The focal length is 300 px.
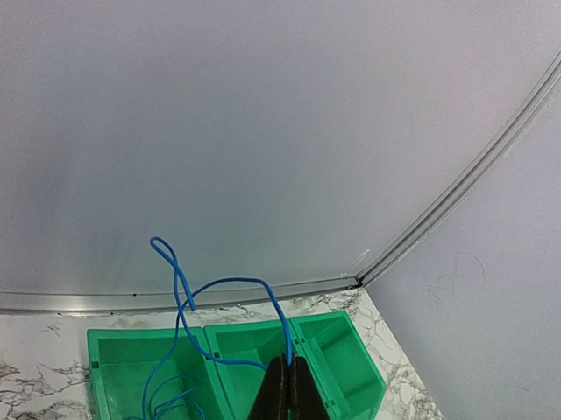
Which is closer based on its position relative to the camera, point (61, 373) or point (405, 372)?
point (61, 373)

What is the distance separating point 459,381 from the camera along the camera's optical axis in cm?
50.8

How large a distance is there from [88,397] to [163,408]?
8.3 centimetres

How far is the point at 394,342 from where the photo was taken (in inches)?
22.97

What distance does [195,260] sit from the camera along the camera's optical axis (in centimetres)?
35.8

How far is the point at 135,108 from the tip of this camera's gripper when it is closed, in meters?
0.196

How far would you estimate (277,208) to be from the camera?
1.168 ft

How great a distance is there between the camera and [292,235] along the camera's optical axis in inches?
16.41

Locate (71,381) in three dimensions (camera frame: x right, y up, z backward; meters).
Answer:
(-0.224, -0.174, -0.219)

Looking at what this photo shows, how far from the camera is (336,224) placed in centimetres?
45.3

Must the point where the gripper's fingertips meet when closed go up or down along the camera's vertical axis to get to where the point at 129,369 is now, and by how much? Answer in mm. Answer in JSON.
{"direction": "down", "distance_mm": 118}

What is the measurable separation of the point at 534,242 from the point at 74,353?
76.2cm

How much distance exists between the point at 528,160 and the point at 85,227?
0.742 m

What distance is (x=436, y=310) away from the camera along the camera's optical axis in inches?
23.13

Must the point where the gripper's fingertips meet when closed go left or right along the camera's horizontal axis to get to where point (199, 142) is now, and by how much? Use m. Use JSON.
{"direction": "left", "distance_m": 0.074}

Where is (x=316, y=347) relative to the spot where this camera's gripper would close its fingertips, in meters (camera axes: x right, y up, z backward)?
(0.050, -0.164, -0.361)

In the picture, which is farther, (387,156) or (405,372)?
(405,372)

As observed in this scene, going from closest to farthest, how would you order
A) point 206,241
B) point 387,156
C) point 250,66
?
point 250,66 → point 206,241 → point 387,156

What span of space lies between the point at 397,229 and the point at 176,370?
19.69 inches

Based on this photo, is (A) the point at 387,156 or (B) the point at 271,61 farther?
(A) the point at 387,156

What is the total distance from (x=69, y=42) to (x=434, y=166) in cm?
51.7

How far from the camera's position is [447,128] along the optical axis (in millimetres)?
393

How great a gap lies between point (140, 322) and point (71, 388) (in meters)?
0.125

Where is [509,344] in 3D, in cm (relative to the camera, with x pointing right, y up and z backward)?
(46.1, -26.5, -45.1)

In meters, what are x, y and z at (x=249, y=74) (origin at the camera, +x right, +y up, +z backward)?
(-0.028, 0.109, -0.211)

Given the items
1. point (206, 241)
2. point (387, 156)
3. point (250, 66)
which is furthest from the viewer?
point (387, 156)

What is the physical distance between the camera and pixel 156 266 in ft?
1.087
